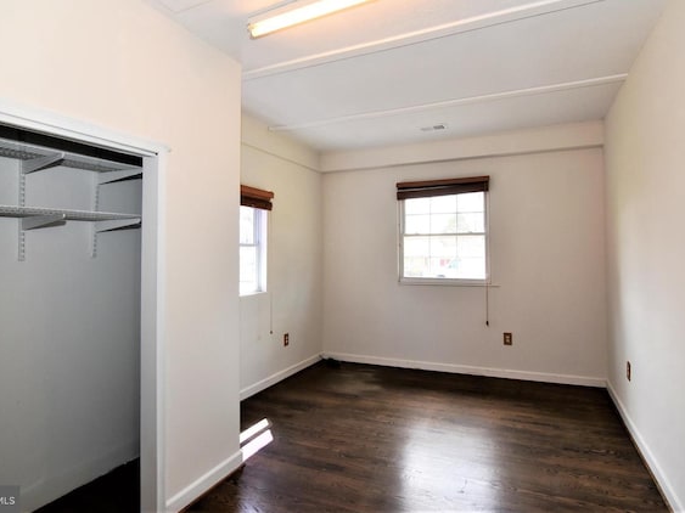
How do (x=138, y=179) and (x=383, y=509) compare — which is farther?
(x=138, y=179)

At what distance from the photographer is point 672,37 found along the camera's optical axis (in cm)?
217

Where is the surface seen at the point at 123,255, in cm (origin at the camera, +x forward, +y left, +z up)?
(268, 137, 0)

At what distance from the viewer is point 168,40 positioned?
2157 mm

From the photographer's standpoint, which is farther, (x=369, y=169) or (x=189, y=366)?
(x=369, y=169)

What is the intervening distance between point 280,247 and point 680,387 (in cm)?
336

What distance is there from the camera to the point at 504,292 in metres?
4.65

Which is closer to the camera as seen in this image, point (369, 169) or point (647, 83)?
point (647, 83)

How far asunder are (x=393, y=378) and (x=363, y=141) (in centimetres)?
256

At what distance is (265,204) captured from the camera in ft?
13.7

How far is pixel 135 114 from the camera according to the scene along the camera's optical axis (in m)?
1.97

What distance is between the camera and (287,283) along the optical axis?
15.3 feet

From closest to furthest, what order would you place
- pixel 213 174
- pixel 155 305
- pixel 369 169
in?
pixel 155 305 < pixel 213 174 < pixel 369 169

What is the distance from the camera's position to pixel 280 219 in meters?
4.53

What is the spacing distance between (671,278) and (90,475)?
3341 millimetres

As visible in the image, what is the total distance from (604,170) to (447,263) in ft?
5.65

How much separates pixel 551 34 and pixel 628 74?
94 centimetres

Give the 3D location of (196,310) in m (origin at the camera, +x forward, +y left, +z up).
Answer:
(2.34, 0.80, -0.29)

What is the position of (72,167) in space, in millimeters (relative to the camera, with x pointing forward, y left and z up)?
(2326, 1477, 489)

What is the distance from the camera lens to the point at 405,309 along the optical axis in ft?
16.5

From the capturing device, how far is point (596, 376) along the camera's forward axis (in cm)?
432

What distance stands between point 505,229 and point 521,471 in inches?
103

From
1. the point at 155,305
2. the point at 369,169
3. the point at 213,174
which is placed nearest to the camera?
the point at 155,305
